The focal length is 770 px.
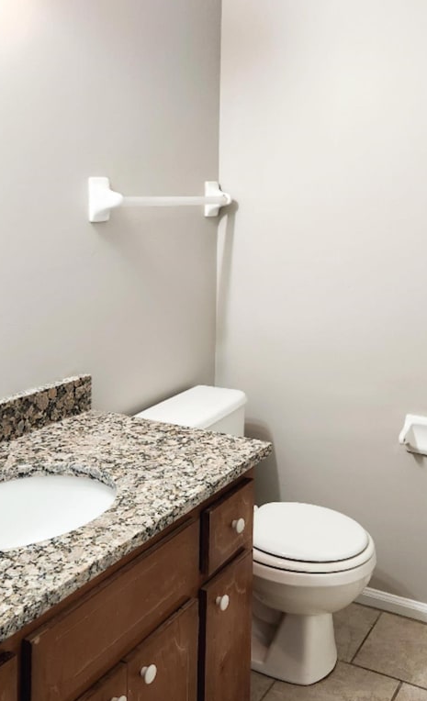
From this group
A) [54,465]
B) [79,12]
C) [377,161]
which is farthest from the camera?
[377,161]

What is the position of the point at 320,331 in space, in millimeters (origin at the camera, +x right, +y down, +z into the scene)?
(361, -64, 2608)

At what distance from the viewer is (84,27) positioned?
1960 millimetres

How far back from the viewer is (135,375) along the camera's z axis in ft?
7.68

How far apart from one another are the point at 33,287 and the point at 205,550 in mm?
754

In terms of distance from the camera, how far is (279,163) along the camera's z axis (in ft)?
8.53

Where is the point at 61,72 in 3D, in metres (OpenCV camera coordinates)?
(-0.37, -0.68, 1.89)

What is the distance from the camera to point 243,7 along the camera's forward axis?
2577 millimetres

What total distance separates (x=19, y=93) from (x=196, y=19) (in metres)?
0.93

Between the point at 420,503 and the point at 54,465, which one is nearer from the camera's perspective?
the point at 54,465

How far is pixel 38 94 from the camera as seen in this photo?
182 centimetres

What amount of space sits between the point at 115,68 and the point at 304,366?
1.16 meters

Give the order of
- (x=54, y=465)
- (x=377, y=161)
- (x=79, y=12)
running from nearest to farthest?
1. (x=54, y=465)
2. (x=79, y=12)
3. (x=377, y=161)

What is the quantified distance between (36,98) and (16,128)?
0.11m

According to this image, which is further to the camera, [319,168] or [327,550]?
[319,168]

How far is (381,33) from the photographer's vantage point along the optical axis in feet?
7.72

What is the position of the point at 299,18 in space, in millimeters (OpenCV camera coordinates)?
(279, -1074, 2481)

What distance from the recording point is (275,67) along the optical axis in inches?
101

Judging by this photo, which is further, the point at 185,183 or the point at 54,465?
the point at 185,183

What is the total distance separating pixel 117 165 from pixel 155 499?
1.06 metres

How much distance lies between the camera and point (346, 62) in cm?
243

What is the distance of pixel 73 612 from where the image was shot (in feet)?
4.02

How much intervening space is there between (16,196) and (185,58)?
923 mm
